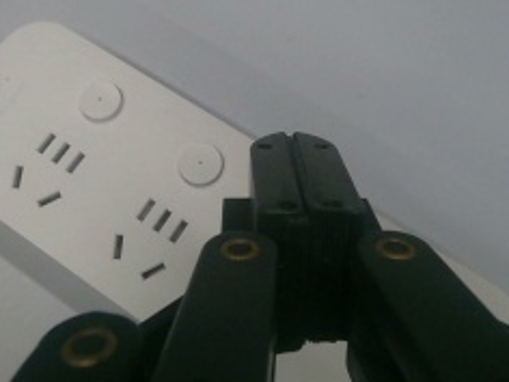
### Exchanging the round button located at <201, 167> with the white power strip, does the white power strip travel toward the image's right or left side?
Right

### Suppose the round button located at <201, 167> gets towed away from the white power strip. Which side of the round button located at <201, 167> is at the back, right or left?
Left

